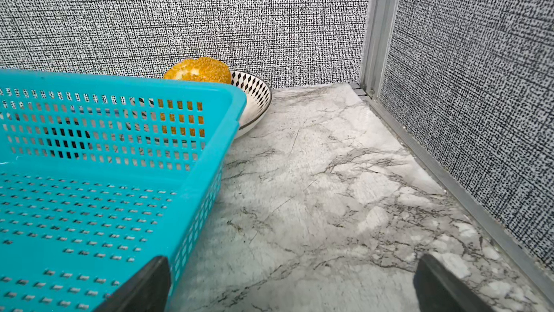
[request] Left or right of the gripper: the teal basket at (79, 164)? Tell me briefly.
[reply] The teal basket at (79, 164)? left.
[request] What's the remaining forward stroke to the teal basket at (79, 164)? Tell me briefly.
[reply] 18.2 centimetres ahead.
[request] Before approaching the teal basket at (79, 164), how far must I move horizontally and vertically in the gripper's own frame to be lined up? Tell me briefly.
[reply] Shift 24.9 centimetres to the left and 8.0 centimetres down.
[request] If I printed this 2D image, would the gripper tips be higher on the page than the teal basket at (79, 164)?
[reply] No.
